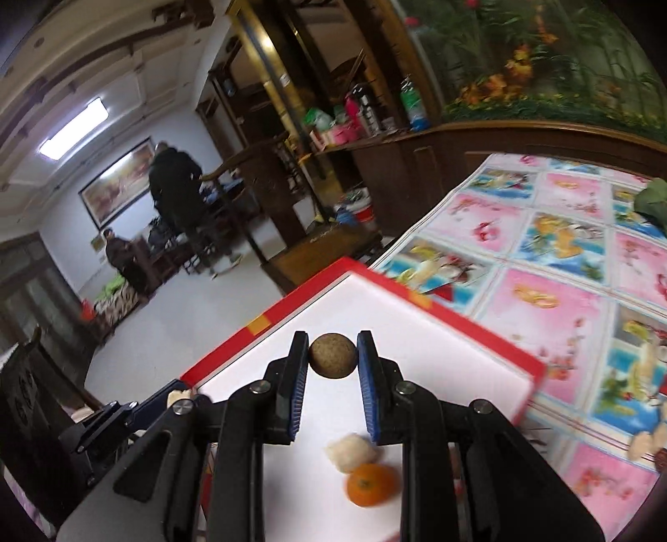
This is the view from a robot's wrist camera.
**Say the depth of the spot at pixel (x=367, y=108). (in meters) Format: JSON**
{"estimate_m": 1.453}

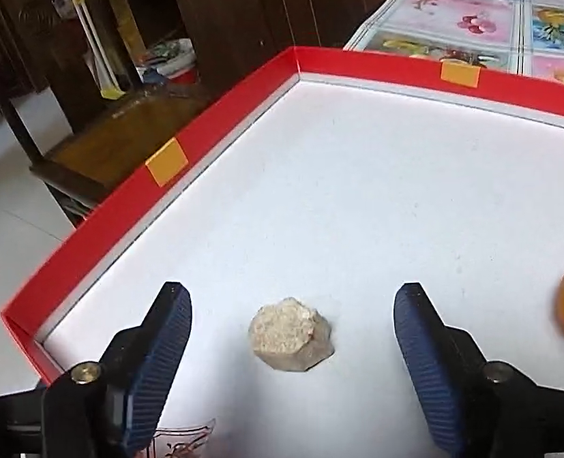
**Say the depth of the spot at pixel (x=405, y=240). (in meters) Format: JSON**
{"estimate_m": 0.177}

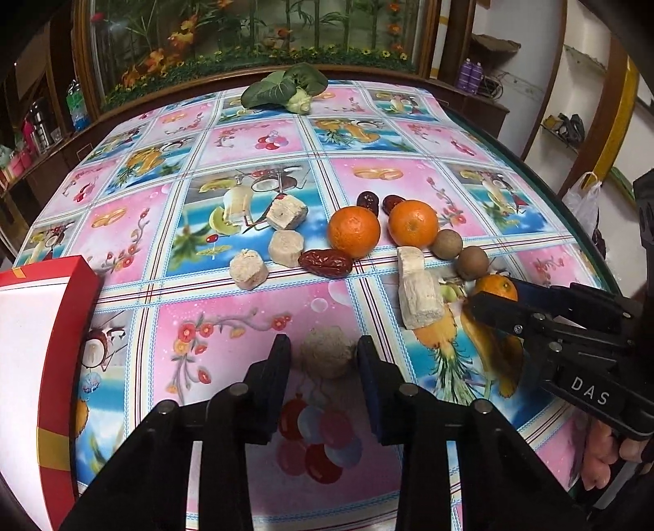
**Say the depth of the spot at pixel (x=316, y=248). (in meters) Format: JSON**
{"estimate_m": 0.169}

